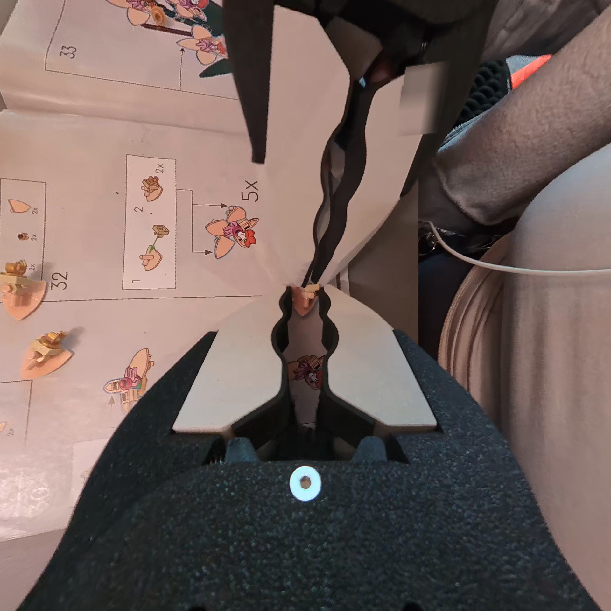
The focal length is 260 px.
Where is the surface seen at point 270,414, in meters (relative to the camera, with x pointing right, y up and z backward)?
(-0.009, -0.029, -0.069)

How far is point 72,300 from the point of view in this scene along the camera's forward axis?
12.3 centimetres

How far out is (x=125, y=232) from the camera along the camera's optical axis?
13.4cm

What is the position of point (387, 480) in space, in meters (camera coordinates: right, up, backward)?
(0.016, -0.034, -0.050)

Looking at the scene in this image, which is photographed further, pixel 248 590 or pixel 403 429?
pixel 403 429

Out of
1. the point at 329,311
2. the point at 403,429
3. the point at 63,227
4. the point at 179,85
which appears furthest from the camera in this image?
the point at 179,85

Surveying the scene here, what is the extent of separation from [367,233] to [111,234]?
0.422ft

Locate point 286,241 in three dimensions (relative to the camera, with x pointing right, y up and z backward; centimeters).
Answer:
(-0.8, 2.7, -10.9)

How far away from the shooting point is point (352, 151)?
4.18 inches

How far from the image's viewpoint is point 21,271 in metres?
0.115

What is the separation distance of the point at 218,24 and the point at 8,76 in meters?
0.121

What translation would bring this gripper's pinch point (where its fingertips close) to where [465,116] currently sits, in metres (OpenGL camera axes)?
(0.162, 0.183, -0.116)

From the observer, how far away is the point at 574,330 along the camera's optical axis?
130 mm

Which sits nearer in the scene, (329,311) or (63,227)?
(329,311)

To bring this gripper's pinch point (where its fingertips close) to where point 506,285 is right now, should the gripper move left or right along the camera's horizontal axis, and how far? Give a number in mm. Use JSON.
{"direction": "right", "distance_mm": 127}

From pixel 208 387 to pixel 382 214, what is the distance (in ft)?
0.319

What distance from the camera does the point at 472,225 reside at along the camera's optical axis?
284mm

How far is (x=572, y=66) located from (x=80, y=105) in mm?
297

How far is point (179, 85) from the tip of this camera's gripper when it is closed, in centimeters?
14.3

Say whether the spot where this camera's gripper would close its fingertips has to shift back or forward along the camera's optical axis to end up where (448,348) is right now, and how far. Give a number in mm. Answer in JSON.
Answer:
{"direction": "forward", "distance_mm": 57}

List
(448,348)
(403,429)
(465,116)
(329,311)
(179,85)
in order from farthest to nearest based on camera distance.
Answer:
(465,116), (448,348), (179,85), (329,311), (403,429)

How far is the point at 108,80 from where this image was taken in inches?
5.62

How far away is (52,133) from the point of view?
0.133 m

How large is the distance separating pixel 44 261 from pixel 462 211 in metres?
0.342

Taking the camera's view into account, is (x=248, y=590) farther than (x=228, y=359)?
No

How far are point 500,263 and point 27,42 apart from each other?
0.314 metres

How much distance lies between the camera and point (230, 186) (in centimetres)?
15.0
